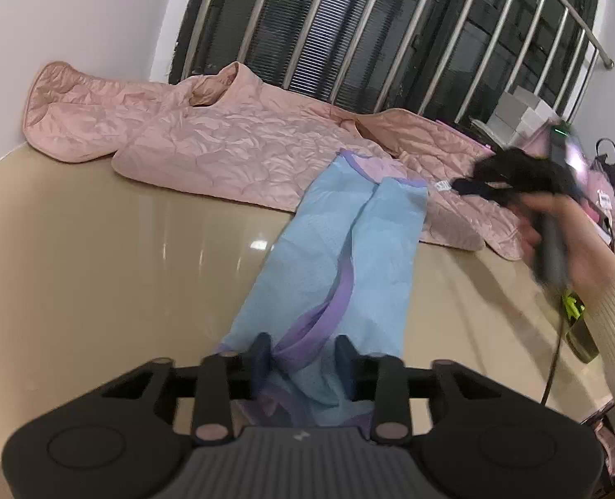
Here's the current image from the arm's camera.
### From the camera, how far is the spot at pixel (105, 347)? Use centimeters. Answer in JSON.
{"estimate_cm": 13.9}

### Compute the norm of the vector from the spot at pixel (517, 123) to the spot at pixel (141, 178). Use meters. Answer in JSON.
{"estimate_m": 0.920}

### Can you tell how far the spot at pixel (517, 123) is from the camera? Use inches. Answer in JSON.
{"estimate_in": 27.0}

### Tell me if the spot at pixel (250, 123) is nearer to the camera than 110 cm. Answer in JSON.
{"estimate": true}

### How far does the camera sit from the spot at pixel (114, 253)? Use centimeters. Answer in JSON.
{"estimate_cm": 19.6}

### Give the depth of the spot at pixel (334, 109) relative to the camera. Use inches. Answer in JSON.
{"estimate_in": 29.6}

